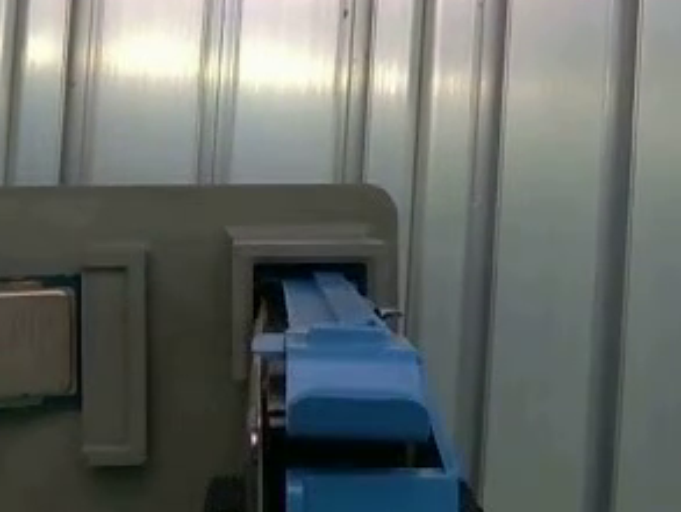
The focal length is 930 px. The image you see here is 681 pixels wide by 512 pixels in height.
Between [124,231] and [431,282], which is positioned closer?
[124,231]

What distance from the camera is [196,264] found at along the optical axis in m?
0.26

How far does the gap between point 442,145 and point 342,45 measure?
42mm

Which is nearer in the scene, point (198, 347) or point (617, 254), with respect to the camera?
point (198, 347)

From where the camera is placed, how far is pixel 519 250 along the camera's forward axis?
0.28 m

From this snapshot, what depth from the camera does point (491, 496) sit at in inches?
11.18

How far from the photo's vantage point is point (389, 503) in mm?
115

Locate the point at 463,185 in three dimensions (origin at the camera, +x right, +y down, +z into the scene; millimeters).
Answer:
(36, -21, 277)

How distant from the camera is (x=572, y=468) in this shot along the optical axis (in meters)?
0.29

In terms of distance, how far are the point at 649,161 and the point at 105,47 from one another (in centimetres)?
16.6

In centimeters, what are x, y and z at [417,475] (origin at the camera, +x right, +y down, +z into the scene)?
(0.9, 2.6, 11.5)

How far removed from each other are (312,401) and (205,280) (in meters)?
0.15

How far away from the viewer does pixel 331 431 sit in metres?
0.12

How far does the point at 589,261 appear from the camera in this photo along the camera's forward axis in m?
0.28

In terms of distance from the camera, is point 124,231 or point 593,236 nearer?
point 124,231

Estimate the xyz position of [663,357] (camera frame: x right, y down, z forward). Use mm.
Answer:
(96, 30, 288)

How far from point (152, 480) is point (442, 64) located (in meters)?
0.15

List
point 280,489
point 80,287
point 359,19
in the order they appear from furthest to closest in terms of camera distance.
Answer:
point 359,19
point 80,287
point 280,489

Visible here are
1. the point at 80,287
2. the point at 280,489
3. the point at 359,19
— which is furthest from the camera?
the point at 359,19

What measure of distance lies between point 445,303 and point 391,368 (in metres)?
0.16

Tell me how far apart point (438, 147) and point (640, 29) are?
0.234 ft

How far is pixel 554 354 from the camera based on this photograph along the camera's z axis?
11.17 inches

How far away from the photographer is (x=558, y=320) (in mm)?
283
